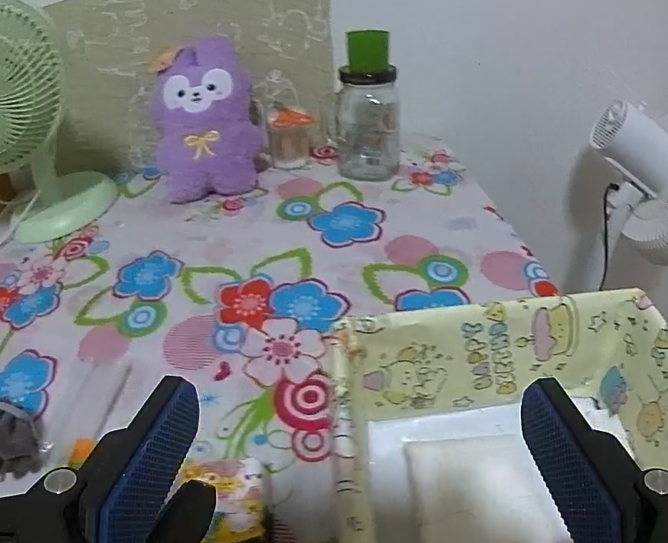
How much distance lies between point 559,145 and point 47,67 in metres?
0.788

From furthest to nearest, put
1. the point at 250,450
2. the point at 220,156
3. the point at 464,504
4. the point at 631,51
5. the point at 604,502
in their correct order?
the point at 631,51, the point at 220,156, the point at 250,450, the point at 464,504, the point at 604,502

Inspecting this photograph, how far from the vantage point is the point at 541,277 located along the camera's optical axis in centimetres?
42.1

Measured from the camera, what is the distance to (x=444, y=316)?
0.247 metres

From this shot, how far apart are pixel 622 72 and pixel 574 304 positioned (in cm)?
67.3

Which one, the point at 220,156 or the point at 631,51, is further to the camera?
the point at 631,51

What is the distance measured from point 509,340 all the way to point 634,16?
726mm

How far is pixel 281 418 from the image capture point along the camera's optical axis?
31.5 centimetres

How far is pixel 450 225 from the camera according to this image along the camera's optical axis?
19.62 inches

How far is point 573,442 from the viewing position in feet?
0.268

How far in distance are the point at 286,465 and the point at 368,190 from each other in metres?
0.373

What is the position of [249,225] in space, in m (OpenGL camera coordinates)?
(-0.095, 0.050, -0.520)

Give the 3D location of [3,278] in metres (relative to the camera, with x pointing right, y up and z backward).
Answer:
(-0.398, -0.011, -0.467)

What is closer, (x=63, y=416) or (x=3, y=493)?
(x=3, y=493)

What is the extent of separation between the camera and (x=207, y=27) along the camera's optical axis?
580mm

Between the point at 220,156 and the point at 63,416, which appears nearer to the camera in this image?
the point at 63,416

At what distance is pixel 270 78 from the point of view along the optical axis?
0.638 m

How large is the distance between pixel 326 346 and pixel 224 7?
488 millimetres

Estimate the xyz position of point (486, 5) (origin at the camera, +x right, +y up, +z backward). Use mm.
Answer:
(223, 396, -598)

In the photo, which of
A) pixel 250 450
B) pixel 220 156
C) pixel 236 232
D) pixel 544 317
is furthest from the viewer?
pixel 220 156

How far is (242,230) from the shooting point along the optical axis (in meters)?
0.514

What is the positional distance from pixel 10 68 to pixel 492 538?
22.40 inches

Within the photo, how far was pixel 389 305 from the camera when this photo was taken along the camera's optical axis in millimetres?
401
